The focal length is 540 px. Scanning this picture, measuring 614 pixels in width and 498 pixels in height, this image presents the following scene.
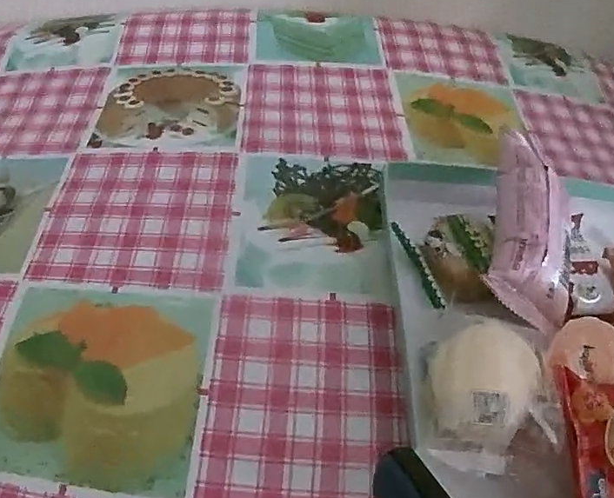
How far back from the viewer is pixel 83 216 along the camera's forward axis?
0.33m

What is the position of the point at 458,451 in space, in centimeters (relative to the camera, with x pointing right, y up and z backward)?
(6.6, -7.9, -20.3)

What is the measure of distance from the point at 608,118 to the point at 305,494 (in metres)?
0.46

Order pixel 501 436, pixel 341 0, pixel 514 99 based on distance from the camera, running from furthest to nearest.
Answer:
pixel 341 0, pixel 514 99, pixel 501 436

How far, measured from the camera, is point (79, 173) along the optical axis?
0.36 m

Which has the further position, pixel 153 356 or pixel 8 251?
pixel 8 251

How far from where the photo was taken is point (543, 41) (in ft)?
1.82

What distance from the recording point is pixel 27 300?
28.1 cm

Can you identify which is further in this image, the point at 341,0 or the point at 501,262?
the point at 341,0

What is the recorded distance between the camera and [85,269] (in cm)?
30.0

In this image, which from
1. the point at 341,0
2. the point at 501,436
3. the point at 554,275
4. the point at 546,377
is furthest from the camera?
the point at 341,0

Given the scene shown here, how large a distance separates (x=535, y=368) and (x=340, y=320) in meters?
0.11

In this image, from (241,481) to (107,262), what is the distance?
0.513 feet

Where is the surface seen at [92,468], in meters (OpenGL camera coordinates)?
(-0.097, -0.103, -0.220)

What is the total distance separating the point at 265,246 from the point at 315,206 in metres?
0.05

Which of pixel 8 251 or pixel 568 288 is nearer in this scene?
pixel 568 288

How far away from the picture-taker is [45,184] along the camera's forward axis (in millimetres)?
349

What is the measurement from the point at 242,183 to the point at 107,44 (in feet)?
0.78

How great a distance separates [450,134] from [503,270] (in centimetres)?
19.1

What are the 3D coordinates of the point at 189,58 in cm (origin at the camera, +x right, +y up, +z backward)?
(-10.0, 17.6, -46.1)

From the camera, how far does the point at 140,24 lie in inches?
18.91

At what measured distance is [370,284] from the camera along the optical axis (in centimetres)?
30.9

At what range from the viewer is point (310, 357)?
273 millimetres
